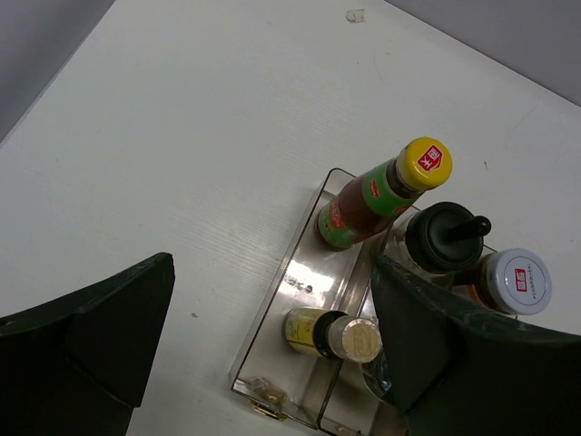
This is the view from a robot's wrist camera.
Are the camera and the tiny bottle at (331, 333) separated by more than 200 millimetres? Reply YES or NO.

YES

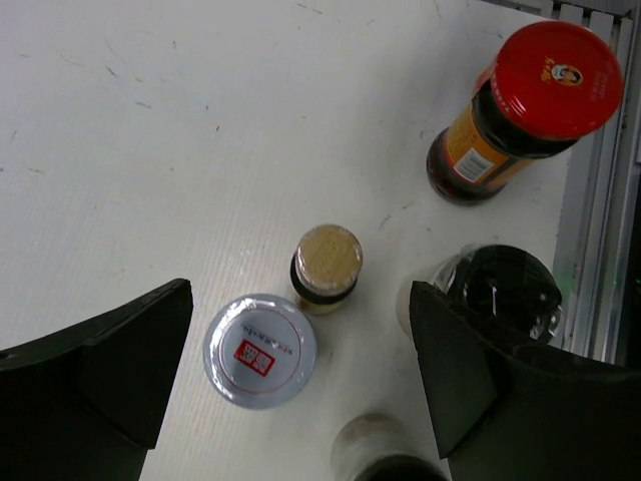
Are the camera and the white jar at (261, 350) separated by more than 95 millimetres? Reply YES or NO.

YES

